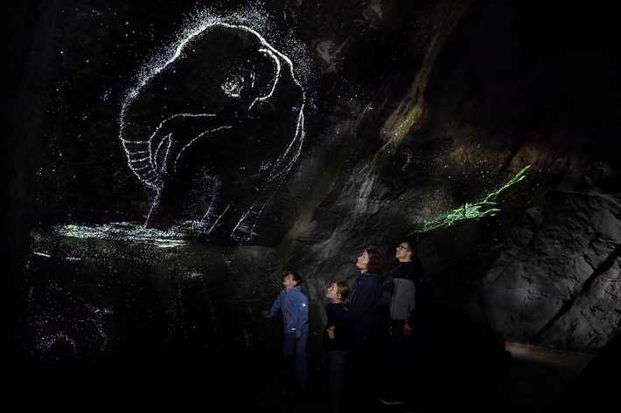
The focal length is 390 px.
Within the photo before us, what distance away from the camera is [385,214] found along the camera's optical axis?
6012 millimetres

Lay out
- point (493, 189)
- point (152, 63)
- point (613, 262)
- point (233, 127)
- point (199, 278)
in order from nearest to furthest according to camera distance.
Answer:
point (152, 63) → point (233, 127) → point (199, 278) → point (493, 189) → point (613, 262)

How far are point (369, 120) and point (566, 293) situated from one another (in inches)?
271

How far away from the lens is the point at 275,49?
377cm

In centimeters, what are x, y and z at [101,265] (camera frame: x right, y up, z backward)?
(-232, -66, -438)

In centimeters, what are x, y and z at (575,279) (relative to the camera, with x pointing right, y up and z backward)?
(571, -159, -848)

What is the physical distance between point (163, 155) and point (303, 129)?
1.54 m

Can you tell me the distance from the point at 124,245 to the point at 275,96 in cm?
247

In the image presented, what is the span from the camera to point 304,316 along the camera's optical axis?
190 inches

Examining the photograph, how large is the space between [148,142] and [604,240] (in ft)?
28.6

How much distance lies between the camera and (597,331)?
27.5 ft

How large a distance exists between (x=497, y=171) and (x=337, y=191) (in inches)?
110

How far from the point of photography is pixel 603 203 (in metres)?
7.62

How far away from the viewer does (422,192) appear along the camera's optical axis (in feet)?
19.7

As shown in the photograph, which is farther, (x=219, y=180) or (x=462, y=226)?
(x=462, y=226)

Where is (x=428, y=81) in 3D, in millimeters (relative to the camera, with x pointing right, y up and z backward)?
(1389, 1477, -4637)

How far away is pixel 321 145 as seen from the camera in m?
4.77

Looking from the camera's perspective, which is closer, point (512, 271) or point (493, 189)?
point (493, 189)

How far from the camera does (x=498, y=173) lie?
20.7ft

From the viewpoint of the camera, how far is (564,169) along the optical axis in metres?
6.72

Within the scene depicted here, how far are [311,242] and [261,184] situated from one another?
4.58 ft

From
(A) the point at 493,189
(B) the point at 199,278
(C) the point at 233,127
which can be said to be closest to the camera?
(C) the point at 233,127
